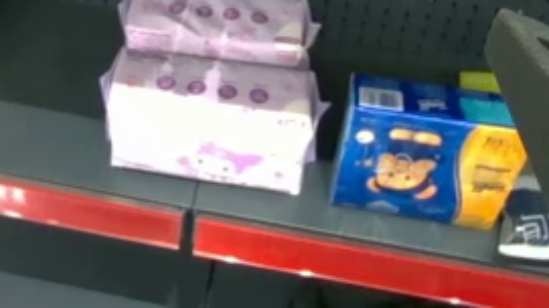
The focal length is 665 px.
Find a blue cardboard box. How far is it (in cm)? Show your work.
Pixel: (420, 150)
Endpoints: (341, 136), (520, 168)
Size in the image = √((520 − 341)² + (168 − 136)²) = 182 px
Actual size ≈ 16.3 cm
Depth = focal length × actual size / size in the image = 665 × 16.3 / 182 = 59.6 cm
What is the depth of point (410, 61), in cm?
82.9
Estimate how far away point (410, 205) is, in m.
0.649
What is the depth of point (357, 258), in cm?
63.8
